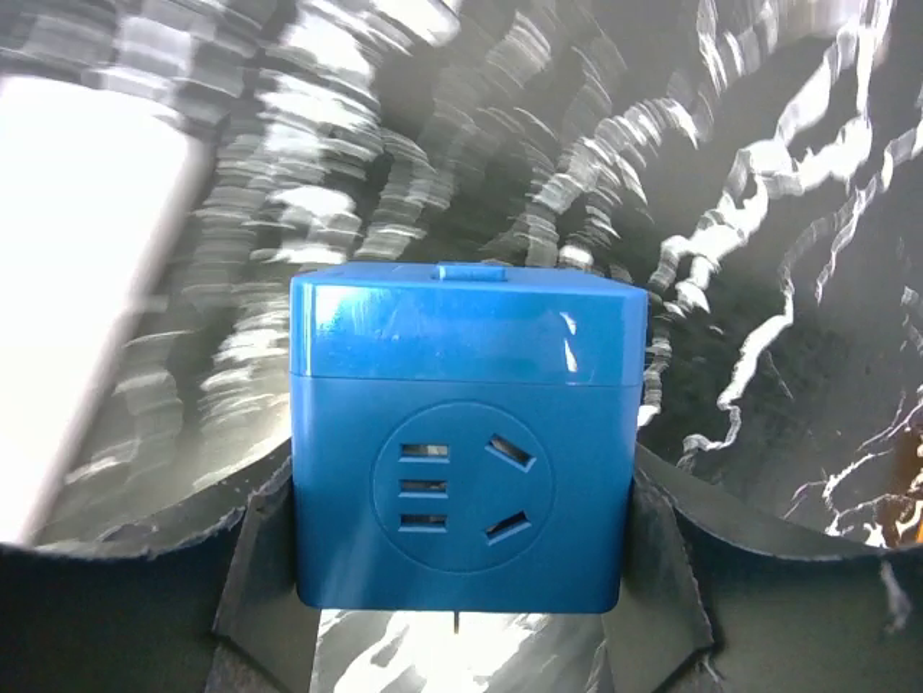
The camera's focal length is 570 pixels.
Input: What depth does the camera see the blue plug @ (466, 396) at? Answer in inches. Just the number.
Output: 3.6
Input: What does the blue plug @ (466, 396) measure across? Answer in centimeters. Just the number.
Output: 5.7
